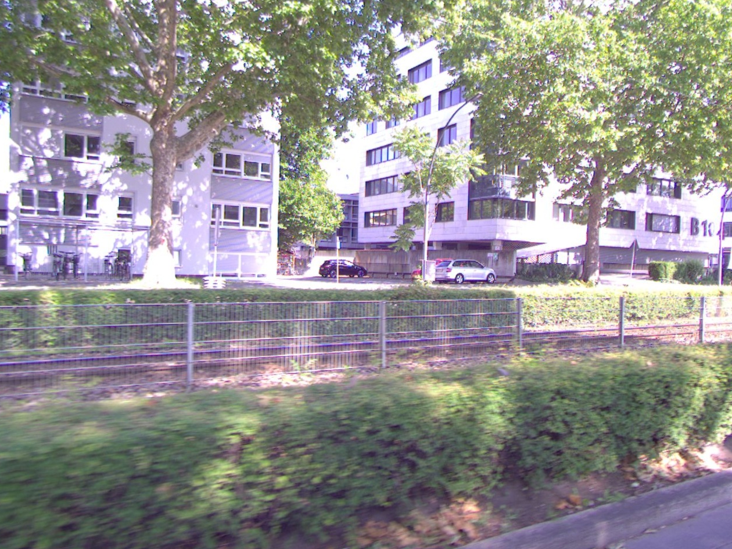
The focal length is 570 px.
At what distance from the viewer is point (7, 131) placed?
27.2m

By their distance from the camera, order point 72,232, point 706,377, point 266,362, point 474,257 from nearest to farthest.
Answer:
point 706,377 → point 266,362 → point 72,232 → point 474,257

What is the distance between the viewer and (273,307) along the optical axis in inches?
400

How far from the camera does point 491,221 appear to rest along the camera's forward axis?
150ft

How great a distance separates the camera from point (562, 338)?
11.0 meters

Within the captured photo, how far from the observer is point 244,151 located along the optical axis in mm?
33728

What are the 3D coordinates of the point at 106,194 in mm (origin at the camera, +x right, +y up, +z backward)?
(-13670, 4013, -29576)

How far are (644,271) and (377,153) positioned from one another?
32.0 m

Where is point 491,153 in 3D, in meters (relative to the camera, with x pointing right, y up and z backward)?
(7.81, 7.24, -35.85)

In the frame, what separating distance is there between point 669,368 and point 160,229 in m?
19.3

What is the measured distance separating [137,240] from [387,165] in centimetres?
3317

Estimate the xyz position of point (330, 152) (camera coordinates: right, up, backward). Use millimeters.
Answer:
(-3279, 10550, -51266)

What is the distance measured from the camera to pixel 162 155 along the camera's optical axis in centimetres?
2073

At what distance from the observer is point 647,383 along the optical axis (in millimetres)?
3949

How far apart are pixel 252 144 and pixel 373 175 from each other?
1141 inches

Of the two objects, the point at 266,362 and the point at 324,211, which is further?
the point at 324,211

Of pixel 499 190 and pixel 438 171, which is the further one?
pixel 499 190

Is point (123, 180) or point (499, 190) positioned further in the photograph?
point (499, 190)

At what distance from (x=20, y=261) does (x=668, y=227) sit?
183 feet

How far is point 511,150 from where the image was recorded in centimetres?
3571

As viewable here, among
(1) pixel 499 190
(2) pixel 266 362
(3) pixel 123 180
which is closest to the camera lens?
(2) pixel 266 362

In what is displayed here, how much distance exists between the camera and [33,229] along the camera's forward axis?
91.6ft

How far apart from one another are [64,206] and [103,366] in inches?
1211
